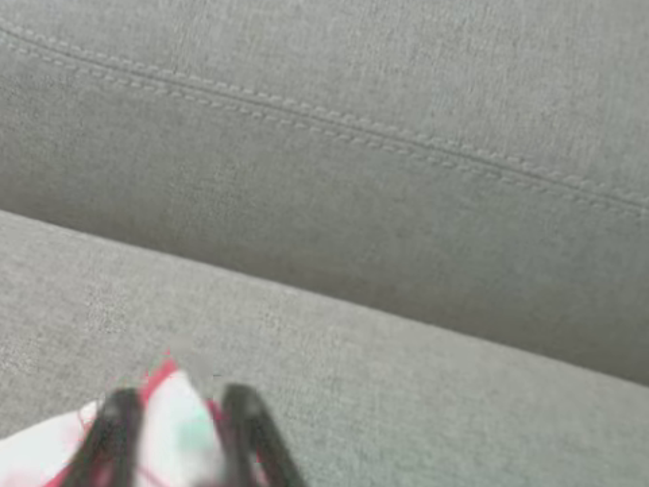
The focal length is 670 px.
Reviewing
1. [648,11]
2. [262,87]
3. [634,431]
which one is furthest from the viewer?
[648,11]

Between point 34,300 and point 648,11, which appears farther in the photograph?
point 648,11

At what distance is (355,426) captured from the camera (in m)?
0.178

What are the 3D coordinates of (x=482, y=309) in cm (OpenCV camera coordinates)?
(7.4, 3.3, 34.3)

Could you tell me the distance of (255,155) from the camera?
323mm

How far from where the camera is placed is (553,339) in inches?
13.70

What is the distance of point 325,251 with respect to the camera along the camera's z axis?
338 millimetres

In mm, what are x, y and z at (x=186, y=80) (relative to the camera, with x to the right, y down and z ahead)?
(-64, -75, 316)

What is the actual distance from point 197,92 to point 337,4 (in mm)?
74

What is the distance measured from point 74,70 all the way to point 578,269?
0.822ft

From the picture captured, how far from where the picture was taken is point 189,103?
31.7 cm

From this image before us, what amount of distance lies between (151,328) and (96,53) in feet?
0.603

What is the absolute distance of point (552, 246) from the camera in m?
0.331

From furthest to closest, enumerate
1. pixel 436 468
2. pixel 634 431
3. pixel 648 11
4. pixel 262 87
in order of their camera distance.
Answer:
1. pixel 648 11
2. pixel 262 87
3. pixel 634 431
4. pixel 436 468

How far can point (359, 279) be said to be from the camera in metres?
0.342

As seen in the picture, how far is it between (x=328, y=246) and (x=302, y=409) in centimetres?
16.6

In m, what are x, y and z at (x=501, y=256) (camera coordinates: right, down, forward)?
(0.079, 0.008, 0.334)

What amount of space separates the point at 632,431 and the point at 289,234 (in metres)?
0.177

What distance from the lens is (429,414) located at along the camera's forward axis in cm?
18.8

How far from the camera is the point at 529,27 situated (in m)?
0.342

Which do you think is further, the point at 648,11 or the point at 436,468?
the point at 648,11

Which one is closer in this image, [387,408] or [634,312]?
[387,408]

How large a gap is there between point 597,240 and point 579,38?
0.299 ft
